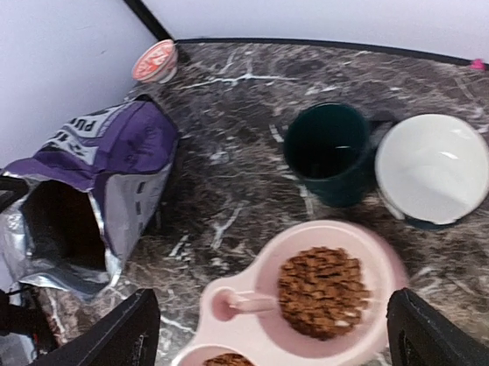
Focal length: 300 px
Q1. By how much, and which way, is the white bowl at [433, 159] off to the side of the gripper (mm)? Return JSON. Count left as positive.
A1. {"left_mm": -162}

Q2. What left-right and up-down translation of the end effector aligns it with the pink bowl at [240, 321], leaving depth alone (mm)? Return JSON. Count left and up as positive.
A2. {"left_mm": 31, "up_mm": -165}

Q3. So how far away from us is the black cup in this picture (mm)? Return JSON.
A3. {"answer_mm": 351}

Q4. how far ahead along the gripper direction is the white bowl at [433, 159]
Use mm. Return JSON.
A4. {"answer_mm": 186}

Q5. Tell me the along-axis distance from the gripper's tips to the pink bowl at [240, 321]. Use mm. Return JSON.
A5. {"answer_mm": 101}

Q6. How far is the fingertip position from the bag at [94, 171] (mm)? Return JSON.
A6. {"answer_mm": 245}

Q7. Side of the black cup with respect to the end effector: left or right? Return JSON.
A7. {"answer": "right"}

